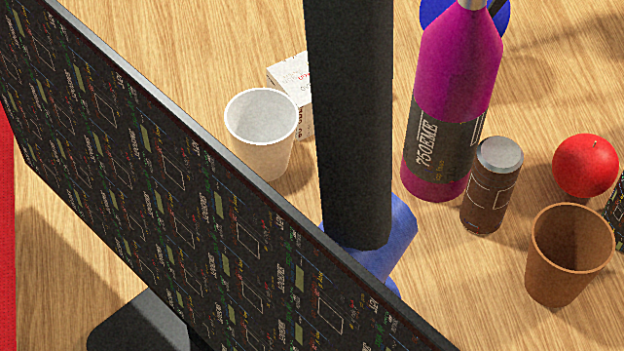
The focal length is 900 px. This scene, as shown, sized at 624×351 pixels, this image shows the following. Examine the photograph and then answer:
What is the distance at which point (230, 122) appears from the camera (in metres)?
1.092

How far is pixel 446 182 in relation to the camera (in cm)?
108.4

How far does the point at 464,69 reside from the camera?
0.928m

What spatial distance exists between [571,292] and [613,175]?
176 mm

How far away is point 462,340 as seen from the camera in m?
1.005

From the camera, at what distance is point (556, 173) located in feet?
3.611

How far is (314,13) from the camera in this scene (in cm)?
63.5

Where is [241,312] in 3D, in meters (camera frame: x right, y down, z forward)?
(-0.059, 0.115, 0.754)

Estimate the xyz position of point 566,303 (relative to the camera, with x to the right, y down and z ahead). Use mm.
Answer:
(293, 147, 1024)

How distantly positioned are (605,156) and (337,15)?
566 mm

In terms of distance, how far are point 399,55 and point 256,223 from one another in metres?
0.704

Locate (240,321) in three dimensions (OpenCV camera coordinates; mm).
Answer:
(-61, 125, 771)

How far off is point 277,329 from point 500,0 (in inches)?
20.94

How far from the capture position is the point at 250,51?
1.265 meters

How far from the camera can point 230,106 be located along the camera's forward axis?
3.564 ft

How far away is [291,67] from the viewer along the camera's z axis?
1.155m
